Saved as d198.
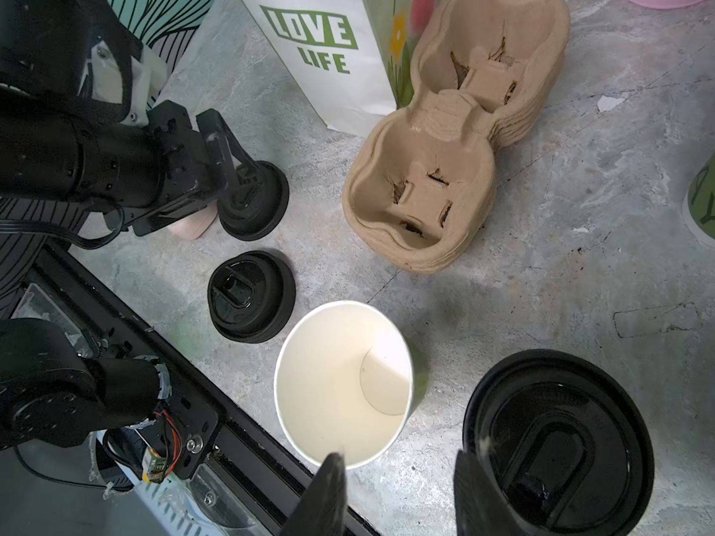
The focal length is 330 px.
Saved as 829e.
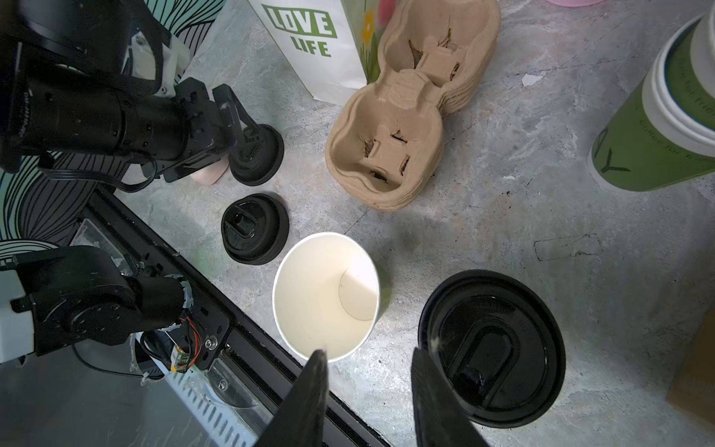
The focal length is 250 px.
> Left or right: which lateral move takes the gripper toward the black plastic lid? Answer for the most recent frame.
right
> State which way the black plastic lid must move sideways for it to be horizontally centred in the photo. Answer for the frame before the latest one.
left
